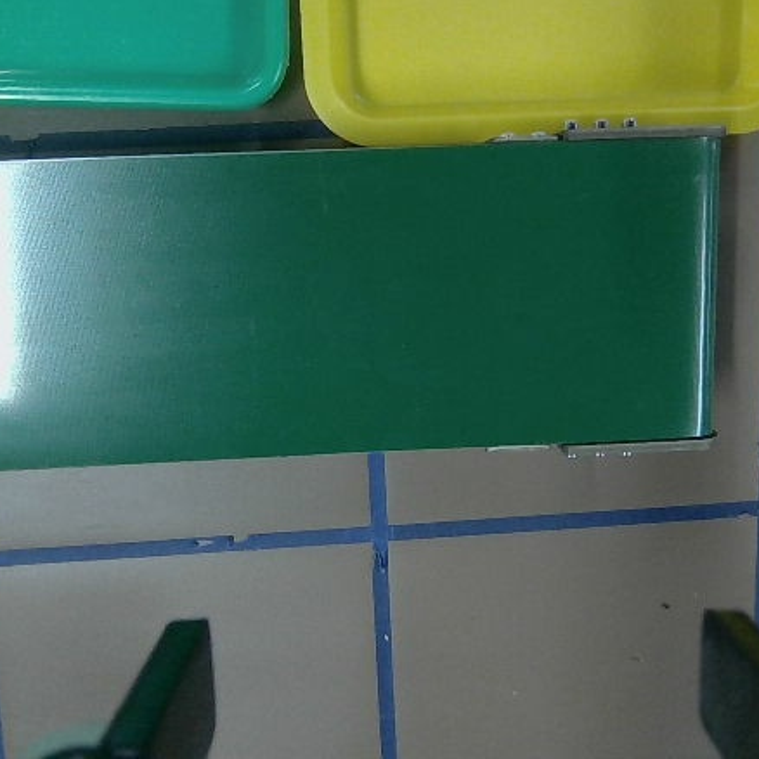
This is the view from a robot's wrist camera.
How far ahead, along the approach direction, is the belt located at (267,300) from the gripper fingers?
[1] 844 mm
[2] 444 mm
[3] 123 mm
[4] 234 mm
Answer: [4]
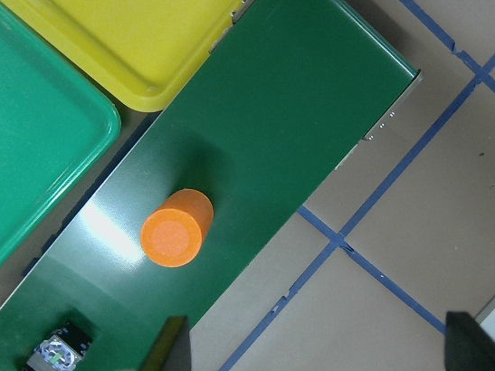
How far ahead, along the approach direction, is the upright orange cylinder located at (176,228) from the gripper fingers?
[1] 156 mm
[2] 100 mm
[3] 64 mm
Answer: [1]
